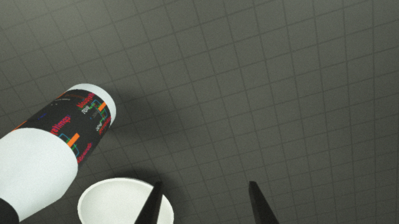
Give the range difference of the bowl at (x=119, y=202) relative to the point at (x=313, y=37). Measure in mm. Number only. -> 76
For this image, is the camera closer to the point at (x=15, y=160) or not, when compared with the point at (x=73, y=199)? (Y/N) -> Y
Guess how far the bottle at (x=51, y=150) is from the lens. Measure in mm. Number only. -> 147
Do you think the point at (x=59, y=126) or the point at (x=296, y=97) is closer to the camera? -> point at (x=59, y=126)
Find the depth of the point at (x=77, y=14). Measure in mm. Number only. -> 204
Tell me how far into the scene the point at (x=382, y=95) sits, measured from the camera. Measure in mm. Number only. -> 235
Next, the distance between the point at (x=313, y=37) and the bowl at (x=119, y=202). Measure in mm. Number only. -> 265
